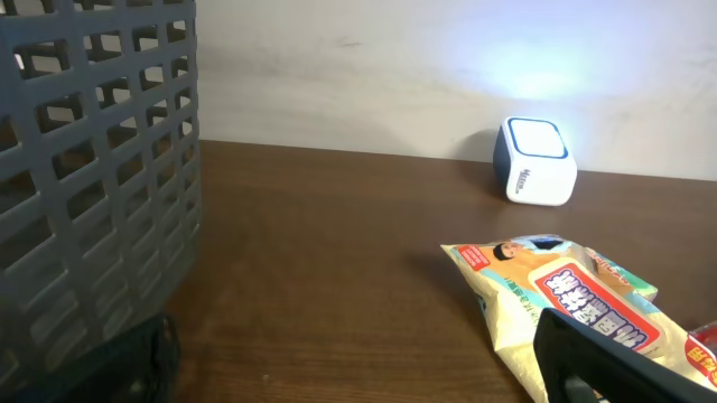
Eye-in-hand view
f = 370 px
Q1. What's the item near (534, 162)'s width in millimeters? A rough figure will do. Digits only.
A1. 115

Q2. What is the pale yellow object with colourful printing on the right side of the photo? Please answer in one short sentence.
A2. It is a printed plastic packet.

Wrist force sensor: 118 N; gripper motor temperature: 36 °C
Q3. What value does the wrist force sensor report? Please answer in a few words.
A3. 118 N

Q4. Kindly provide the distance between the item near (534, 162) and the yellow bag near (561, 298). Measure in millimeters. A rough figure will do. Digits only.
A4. 242

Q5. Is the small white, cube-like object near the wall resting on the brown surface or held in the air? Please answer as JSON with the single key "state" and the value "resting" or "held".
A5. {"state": "resting"}

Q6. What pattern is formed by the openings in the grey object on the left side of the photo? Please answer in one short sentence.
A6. The openings form a regular grid of roughly rectangular holes.

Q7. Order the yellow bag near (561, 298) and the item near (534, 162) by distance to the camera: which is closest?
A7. yellow bag

